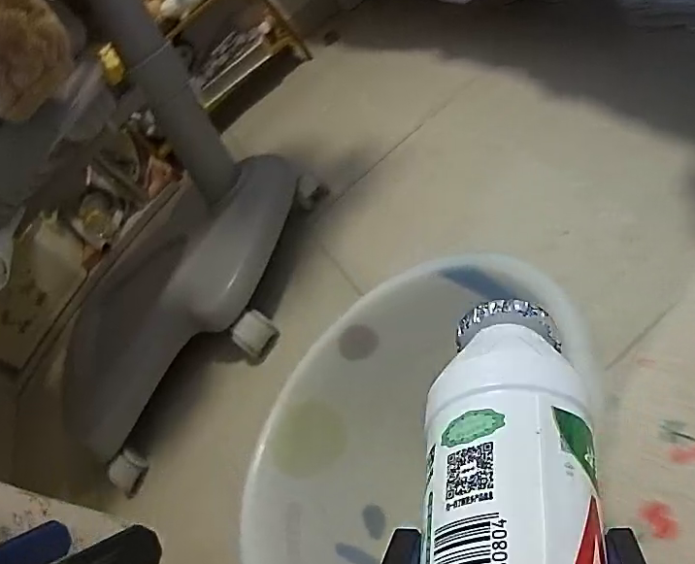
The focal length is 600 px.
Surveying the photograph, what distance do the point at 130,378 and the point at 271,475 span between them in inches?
27.51

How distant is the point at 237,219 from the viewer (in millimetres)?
940

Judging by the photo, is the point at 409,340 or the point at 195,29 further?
the point at 195,29

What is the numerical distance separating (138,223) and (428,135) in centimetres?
92.8

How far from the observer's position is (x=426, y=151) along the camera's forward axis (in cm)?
94.0

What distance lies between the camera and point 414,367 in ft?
1.073

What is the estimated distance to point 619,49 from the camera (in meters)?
0.827

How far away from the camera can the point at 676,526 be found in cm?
14.5

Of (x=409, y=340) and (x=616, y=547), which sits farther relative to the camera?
(x=409, y=340)

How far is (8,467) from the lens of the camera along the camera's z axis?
1.362 metres

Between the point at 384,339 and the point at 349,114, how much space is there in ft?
3.184

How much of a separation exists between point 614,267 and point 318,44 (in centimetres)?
132.1

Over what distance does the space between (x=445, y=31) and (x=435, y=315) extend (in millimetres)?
1083

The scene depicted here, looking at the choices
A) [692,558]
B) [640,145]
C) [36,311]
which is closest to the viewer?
[692,558]

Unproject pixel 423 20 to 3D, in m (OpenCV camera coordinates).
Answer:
(0.142, -0.621, 1.321)

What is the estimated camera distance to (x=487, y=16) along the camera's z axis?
3.777 ft

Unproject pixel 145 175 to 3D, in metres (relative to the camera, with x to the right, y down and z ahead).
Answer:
(-0.572, -0.307, 1.589)

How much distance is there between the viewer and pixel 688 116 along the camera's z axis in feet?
2.167

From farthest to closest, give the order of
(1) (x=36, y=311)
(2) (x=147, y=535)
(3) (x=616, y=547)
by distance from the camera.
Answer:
(1) (x=36, y=311) → (2) (x=147, y=535) → (3) (x=616, y=547)

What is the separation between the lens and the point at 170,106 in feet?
2.903

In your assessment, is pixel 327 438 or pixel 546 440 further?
pixel 327 438

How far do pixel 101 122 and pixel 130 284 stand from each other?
0.373 m

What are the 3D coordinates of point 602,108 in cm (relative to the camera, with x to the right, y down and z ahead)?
(33.8, -25.6, 76.4)
